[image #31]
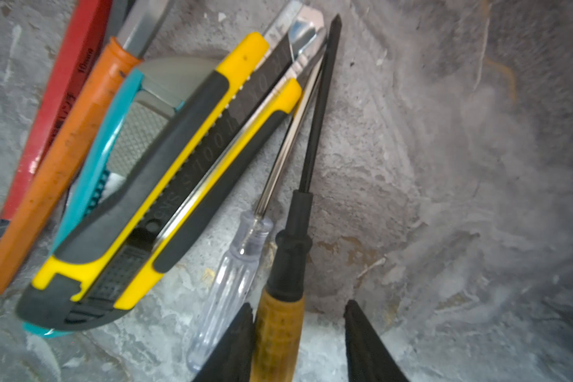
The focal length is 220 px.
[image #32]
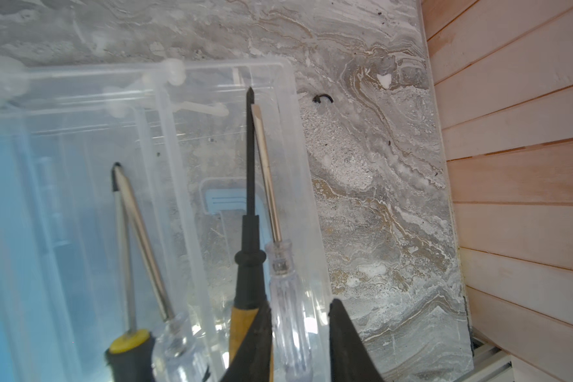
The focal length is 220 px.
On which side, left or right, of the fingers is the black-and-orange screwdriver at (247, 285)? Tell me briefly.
That's left.
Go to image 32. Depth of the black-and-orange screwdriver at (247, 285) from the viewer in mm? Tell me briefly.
Approximately 102 millimetres.
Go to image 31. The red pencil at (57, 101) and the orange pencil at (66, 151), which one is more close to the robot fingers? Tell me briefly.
The orange pencil, it's closer.
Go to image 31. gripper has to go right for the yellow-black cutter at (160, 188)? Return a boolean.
False
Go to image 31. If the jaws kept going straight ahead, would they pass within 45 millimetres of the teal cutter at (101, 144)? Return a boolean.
False
